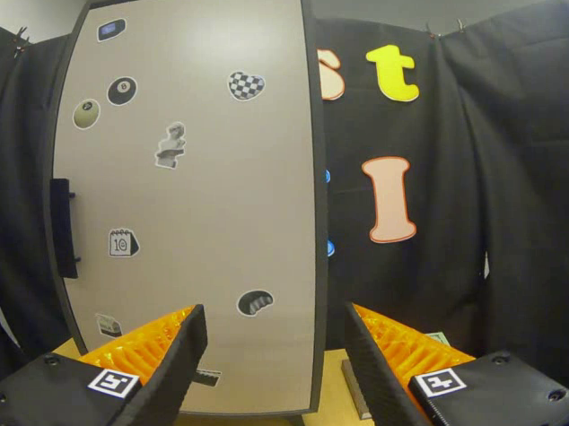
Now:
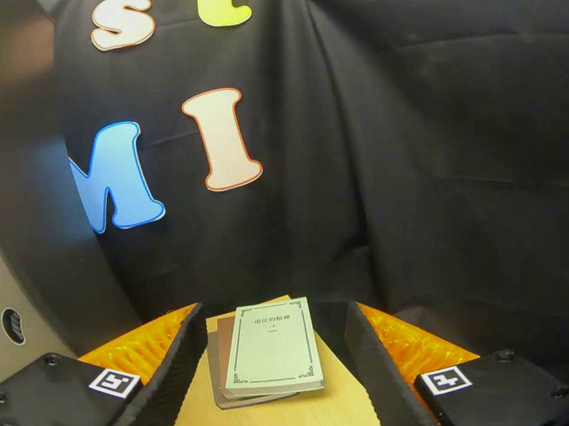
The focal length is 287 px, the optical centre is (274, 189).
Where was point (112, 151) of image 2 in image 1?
hidden
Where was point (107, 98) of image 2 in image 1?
hidden
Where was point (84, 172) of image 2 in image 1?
hidden
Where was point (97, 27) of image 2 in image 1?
hidden
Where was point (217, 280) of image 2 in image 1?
hidden
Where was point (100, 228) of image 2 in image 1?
hidden
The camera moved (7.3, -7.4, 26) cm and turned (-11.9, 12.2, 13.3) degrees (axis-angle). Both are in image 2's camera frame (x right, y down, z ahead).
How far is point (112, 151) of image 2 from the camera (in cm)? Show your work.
Same point in image 1: hidden, so can't triangulate
Estimated depth ~ 64.5 cm
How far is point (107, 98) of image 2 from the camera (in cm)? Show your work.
Same point in image 1: hidden, so can't triangulate
Estimated depth ~ 62.4 cm
